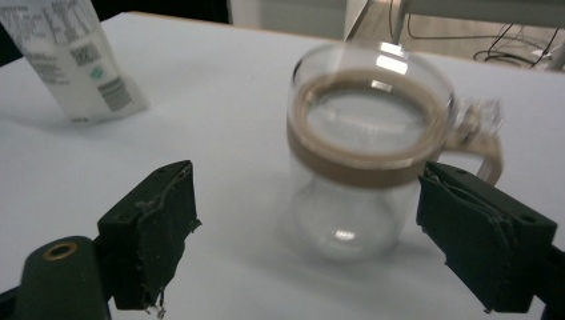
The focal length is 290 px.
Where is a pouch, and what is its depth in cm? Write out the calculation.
Position in the image: (72, 60)
Opposite edges: (37, 73), (104, 36)
Size in pixels = sqrt((104 - 37)**2 + (73 - 36)**2) = 77 px
Actual size ~ 6.7 cm
Distance = focal length * actual size / size in pixels = 290 * 6.7 / 77 = 25.2 cm
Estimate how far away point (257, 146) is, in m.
0.268
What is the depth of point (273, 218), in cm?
21.3
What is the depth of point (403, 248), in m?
0.192
